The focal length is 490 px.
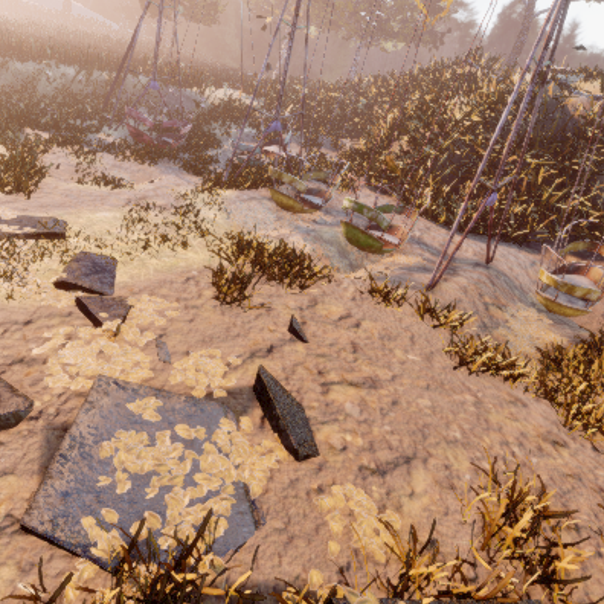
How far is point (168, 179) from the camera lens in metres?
12.1

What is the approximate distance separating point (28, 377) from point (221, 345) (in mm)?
2162

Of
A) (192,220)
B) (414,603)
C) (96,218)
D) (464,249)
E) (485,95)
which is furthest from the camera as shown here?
(485,95)

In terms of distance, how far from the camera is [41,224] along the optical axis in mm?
7508

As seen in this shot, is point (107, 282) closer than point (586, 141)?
Yes

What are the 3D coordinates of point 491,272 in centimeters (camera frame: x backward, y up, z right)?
(-1087, 73, 408)

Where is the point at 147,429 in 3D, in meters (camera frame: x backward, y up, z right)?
(-4.48, -1.11, -1.41)

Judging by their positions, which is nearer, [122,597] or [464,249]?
[122,597]

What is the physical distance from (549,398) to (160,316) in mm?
5201

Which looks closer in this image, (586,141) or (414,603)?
(414,603)

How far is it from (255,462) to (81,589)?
1717mm

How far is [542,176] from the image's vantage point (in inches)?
540

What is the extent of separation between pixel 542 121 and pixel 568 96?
4.10 ft

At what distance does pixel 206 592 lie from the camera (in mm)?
3298

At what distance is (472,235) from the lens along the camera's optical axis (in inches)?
518

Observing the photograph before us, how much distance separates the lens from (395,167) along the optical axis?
7668 millimetres

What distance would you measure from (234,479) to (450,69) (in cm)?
2687

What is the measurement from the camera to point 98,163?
12.1 m

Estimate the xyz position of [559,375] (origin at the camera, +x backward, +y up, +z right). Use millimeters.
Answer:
(-8507, -1134, 4178)

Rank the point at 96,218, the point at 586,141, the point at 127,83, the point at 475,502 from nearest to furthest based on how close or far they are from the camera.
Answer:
1. the point at 475,502
2. the point at 96,218
3. the point at 586,141
4. the point at 127,83

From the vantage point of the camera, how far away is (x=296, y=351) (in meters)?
6.38

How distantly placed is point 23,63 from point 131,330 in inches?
764

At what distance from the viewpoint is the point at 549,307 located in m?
9.32
